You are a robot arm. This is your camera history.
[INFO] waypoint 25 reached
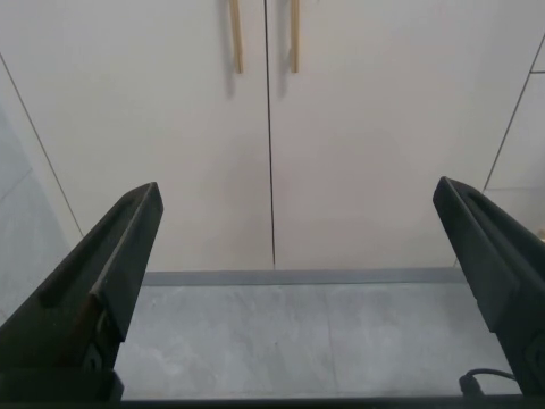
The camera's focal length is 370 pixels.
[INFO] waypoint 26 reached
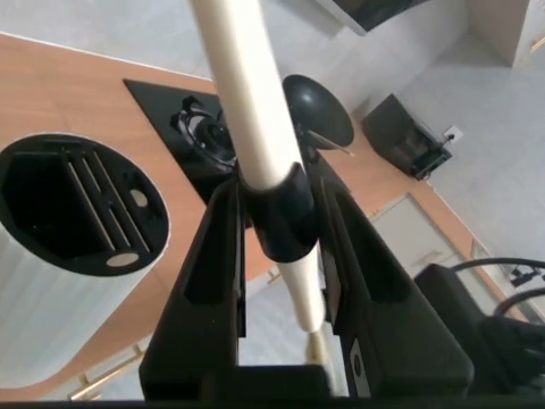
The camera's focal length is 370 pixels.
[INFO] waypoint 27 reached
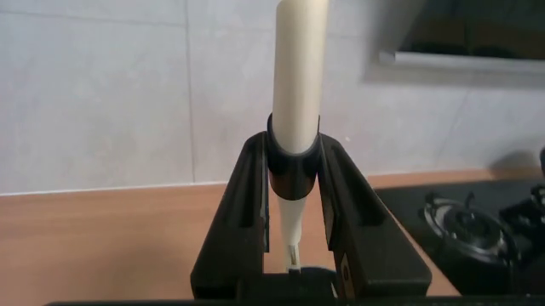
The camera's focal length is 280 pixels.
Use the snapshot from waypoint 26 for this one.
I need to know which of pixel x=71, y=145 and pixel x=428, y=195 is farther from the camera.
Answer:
Pixel x=428, y=195.
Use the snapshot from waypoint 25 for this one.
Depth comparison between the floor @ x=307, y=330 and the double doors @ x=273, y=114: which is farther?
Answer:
The floor.
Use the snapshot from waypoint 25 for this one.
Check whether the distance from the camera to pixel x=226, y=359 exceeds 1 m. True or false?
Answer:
False.
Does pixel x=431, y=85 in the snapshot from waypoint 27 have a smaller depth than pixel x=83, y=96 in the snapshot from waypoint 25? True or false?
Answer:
False.
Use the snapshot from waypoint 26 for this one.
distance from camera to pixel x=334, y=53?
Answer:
1.435 m.
